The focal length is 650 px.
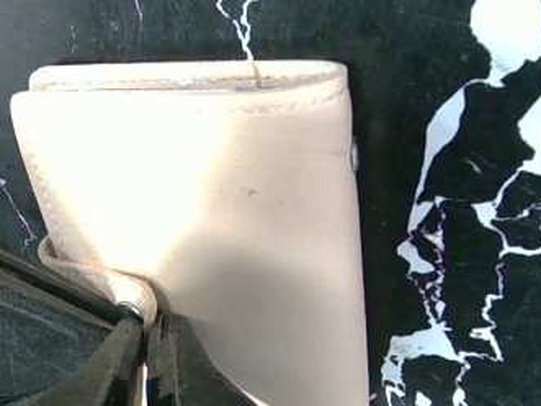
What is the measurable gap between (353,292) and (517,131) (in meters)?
0.04

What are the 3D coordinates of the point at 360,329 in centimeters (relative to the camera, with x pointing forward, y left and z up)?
(13.8, -1.9, -2.7)

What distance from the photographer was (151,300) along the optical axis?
0.14 metres

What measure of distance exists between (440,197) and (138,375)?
6.7 centimetres

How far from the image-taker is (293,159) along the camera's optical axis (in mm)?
115

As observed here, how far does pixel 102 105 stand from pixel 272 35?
1.36 inches

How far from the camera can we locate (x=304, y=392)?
13.9 cm

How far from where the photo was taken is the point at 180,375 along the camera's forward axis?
3.92 inches

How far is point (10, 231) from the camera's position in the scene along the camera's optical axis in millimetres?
183

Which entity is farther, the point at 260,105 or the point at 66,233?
the point at 66,233

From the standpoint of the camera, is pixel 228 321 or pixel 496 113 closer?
pixel 496 113

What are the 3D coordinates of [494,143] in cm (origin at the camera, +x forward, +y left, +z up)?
(11.4, -3.7, 1.0)

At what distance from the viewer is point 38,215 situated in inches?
6.88

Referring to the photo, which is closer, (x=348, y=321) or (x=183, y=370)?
(x=183, y=370)

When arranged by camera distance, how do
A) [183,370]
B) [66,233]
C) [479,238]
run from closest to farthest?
[183,370], [479,238], [66,233]

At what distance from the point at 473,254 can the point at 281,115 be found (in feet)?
0.15

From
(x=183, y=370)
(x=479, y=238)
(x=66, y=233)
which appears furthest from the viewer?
(x=66, y=233)

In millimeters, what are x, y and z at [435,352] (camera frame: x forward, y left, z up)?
(138, -34, -31)

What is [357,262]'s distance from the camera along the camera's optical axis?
13.1cm

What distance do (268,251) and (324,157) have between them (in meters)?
0.02

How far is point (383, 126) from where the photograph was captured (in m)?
0.12

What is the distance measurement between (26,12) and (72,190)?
4.3 cm

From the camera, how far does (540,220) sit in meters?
0.12
